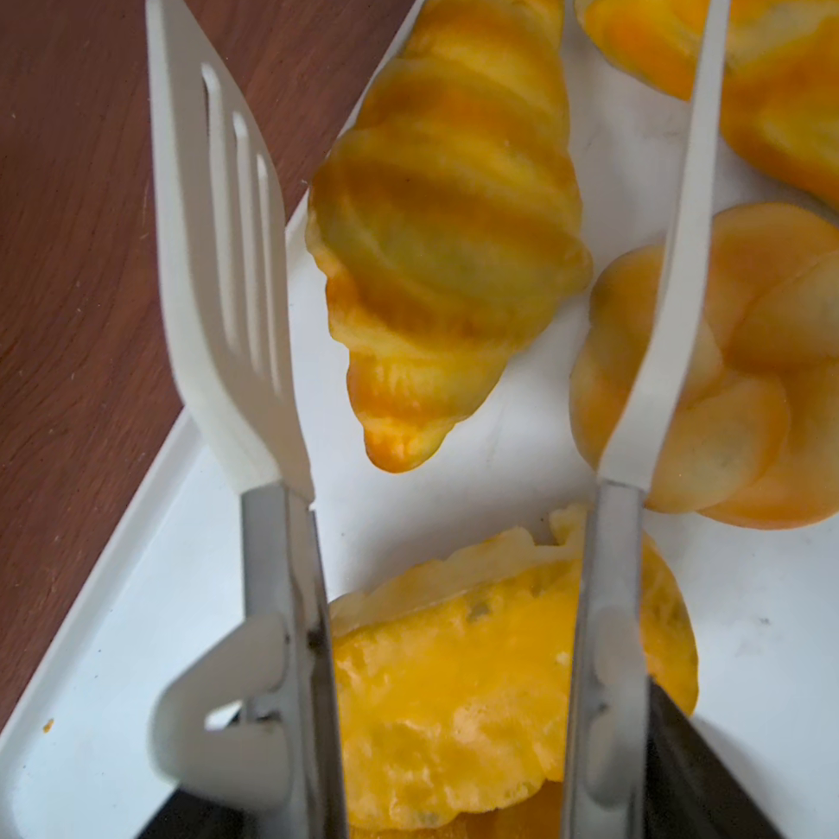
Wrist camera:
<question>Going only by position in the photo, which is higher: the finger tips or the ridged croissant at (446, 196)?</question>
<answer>The ridged croissant at (446, 196) is higher in the photo.</answer>
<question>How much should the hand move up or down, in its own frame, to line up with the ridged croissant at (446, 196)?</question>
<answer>It's 6.4 cm up.</answer>
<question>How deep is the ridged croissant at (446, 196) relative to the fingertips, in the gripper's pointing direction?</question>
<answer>Around 8.6 cm to go.</answer>
